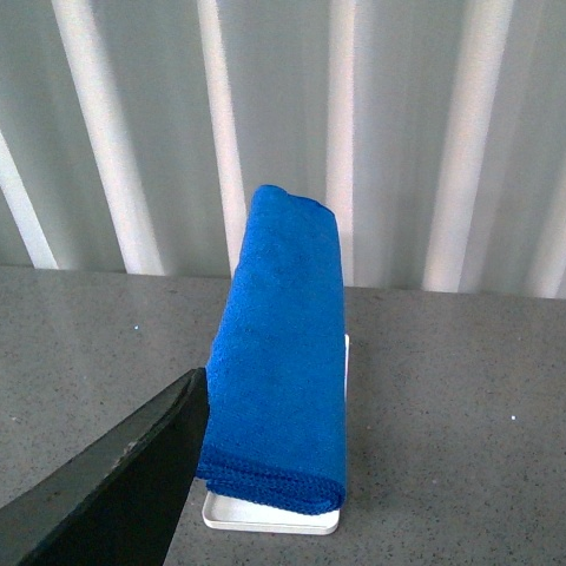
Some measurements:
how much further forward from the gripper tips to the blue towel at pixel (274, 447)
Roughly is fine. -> roughly 120 millimetres
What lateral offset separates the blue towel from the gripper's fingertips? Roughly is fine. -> left 56 millimetres
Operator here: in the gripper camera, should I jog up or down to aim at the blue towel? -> down
